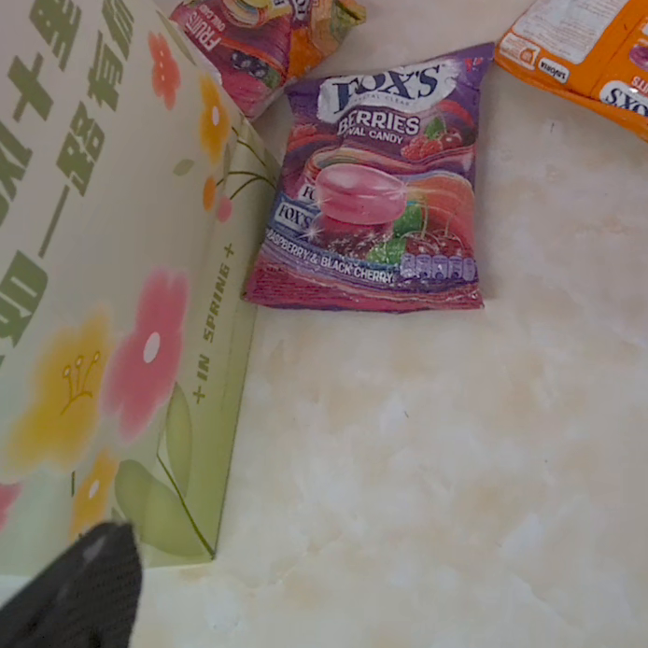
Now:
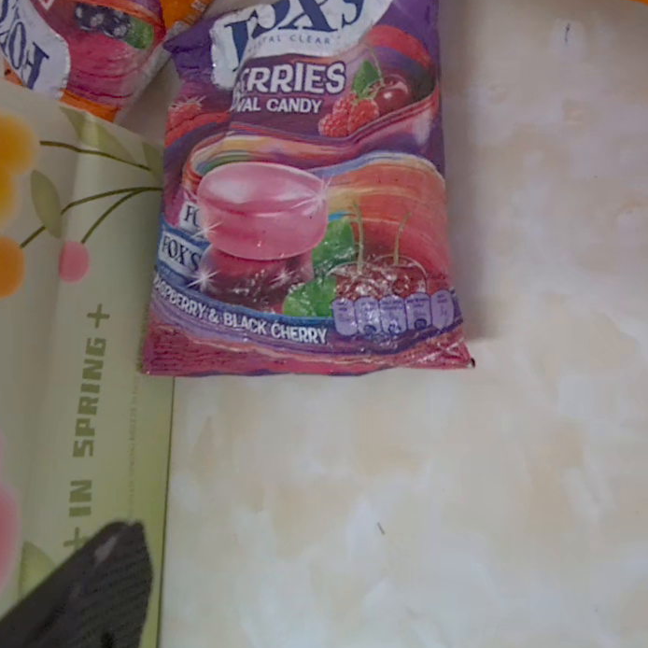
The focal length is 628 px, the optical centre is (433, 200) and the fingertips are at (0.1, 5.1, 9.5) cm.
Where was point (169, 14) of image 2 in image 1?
[291, 70]
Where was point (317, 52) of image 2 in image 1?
[402, 109]
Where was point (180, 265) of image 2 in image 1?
[294, 224]
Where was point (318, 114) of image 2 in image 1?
[401, 144]
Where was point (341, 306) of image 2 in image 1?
[407, 258]
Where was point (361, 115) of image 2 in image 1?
[430, 148]
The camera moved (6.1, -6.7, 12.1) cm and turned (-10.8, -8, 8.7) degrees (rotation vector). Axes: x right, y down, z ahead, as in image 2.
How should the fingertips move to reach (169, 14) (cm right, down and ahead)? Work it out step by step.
Same point in image 1: (291, 70)
Lens distortion: small
With the camera's turn undone = (291, 70) rotated by (10.8, 8, -8.7) degrees = (348, -37)
Parallax in x = 348 - 169 = 179 px
Pixels from centre = 348 - 433 = -85 px
Depth = (focal length * move right - pixels from centre * move ahead) / parallax = (628 * 6.1 - (-85) * 12.1) / 179 = (3830.8 - (-1028.5)) / 179 = 4859.3 / 179 = 27.1 cm
Right of the camera ~ -11.4 cm
Down from the camera ~ -7.5 cm
From the fingertips = (right, down, depth) - fingertips = (-11.4, -7.5, 27.1) - (0.1, 5.1, 9.5) = (-11.5, -12.6, 17.6) cm
Would the fingertips close on that exact spot? no
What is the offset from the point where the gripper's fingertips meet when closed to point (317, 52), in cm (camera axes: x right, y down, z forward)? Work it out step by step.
Same point in image 1: (402, 109)
Lens distortion: small
With the camera's turn undone = (402, 109) rotated by (10.8, 8, -8.7) degrees = (467, -17)
Parallax in x = 467 - 317 = 150 px
Pixels from centre = 467 - 433 = 34 px
Depth = (focal length * move right - pixels from centre * move ahead) / parallax = (628 * 6.1 - 34 * 12.1) / 150 = (3830.8 - 411.4) / 150 = 3419.4 / 150 = 22.8 cm
Right of the camera ~ -4.2 cm
Down from the camera ~ -5.0 cm
From the fingertips = (right, down, depth) - fingertips = (-4.2, -5.0, 22.8) - (0.1, 5.1, 9.5) = (-4.3, -10.1, 13.3) cm
Would the fingertips close on that exact spot? no
